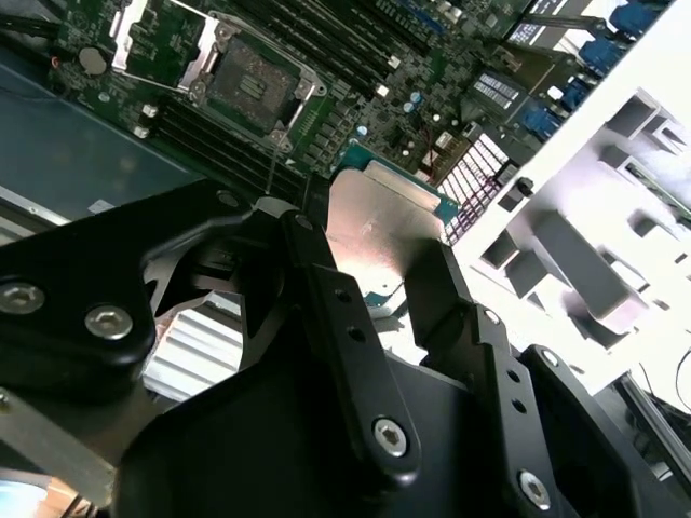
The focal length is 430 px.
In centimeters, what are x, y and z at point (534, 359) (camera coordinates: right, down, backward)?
(4.8, 2.6, -10.8)

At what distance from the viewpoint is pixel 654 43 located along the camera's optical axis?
0.188m

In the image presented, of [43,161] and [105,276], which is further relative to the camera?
[43,161]

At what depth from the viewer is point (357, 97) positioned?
343 mm

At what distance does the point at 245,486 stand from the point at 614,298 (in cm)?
31.3

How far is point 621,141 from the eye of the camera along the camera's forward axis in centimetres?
37.1

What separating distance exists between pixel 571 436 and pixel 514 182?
0.510 feet

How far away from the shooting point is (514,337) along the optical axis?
1.628ft

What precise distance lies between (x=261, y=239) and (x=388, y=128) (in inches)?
10.82

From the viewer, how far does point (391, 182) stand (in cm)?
13.9

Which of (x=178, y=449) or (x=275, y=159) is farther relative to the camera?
(x=275, y=159)

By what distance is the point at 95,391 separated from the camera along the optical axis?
61 mm

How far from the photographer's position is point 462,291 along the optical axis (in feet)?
0.421

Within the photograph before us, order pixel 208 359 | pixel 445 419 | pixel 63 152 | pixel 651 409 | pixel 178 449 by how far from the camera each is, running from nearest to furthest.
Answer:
pixel 178 449 < pixel 445 419 < pixel 63 152 < pixel 208 359 < pixel 651 409

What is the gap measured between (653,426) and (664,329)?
3.069 ft

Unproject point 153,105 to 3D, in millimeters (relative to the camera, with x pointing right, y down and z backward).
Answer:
(-150, -120, -336)

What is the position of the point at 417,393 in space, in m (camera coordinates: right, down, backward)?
(0.014, 0.026, -0.083)

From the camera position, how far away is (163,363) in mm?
531

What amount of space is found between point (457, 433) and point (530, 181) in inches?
6.92

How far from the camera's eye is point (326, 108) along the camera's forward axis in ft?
1.143

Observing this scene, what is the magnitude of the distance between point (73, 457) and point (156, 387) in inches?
21.92

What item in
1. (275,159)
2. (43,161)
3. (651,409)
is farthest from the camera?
(651,409)

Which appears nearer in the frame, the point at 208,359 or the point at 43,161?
the point at 43,161
